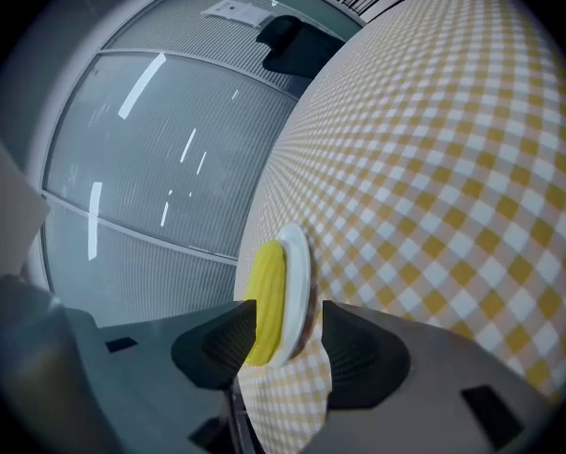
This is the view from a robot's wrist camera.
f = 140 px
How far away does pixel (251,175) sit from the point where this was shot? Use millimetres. 751 mm
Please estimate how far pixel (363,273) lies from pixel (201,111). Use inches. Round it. 37 in
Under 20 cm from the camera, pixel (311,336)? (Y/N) Y
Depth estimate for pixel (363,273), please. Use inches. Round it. 4 in
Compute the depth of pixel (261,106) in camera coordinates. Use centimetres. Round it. 68 cm
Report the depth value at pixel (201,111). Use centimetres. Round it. 58 cm
